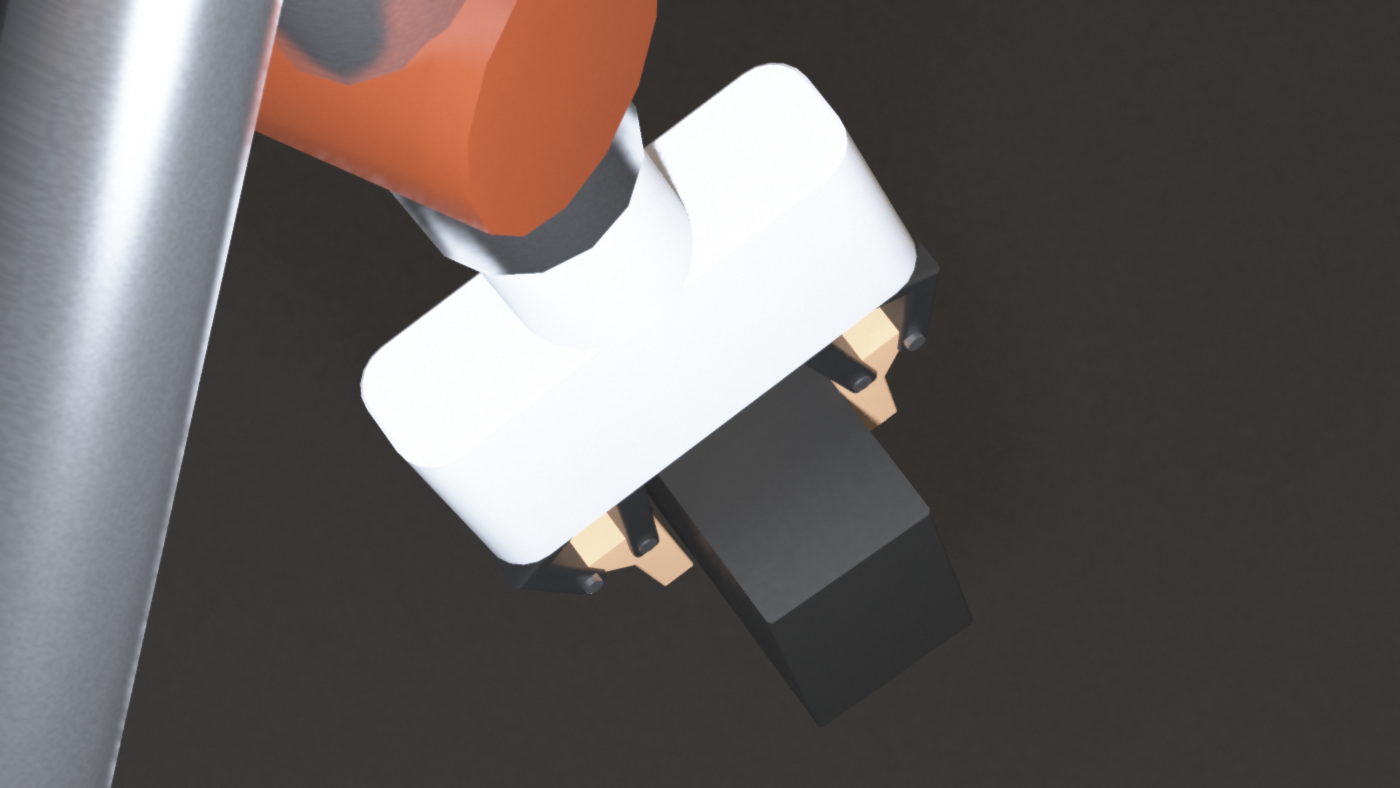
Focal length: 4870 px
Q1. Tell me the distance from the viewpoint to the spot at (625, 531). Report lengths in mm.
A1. 1073 millimeters

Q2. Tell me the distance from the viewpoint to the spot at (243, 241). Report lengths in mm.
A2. 1772 millimeters

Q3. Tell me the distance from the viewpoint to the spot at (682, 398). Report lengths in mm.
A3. 1030 millimeters

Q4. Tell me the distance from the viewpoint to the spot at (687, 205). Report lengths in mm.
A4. 999 millimeters

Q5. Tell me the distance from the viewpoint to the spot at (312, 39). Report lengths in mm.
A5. 847 millimeters

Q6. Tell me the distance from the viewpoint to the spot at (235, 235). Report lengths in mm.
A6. 1775 millimeters

